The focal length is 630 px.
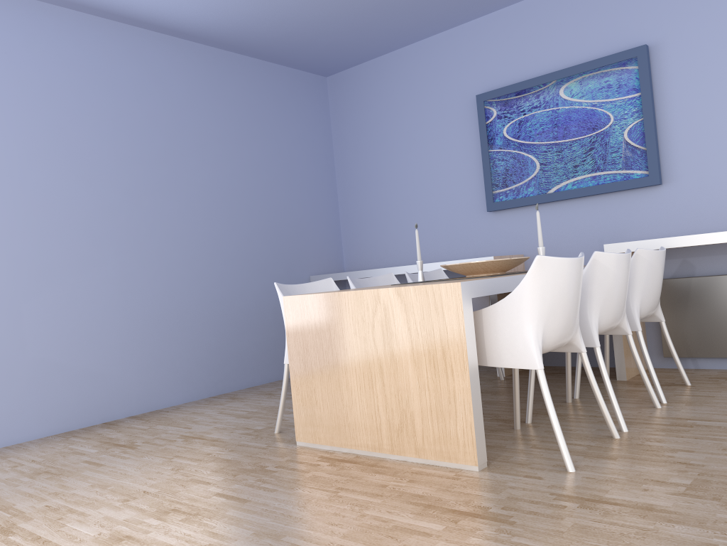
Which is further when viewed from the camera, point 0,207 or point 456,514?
point 0,207

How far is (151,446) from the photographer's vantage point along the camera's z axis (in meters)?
3.28

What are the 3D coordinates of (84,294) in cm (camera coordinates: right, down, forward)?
(-179, 14, 403)

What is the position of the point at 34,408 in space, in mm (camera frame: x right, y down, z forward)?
(-1961, 806, 3751)

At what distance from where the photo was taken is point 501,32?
476 centimetres

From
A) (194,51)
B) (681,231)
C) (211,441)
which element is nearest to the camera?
(211,441)

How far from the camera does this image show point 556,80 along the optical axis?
4.43 m

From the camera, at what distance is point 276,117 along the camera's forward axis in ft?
17.8

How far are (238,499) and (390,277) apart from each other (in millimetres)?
2022

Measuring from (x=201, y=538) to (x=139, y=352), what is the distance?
8.33ft

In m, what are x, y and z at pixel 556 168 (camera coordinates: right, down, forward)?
(1.37, -0.74, 4.46)

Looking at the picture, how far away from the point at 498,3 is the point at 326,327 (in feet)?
10.1

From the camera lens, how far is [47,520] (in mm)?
2281

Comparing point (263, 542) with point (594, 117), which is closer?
point (263, 542)

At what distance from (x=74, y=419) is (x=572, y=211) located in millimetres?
3594

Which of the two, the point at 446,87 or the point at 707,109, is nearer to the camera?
the point at 707,109

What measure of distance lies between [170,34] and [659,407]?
13.4ft

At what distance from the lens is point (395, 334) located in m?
2.60

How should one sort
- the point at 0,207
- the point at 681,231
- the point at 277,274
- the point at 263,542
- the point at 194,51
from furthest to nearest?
the point at 277,274
the point at 194,51
the point at 681,231
the point at 0,207
the point at 263,542

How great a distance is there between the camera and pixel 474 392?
2.40 metres

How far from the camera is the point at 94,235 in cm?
411

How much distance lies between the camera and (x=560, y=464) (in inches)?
93.3

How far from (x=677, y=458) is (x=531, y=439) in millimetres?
606
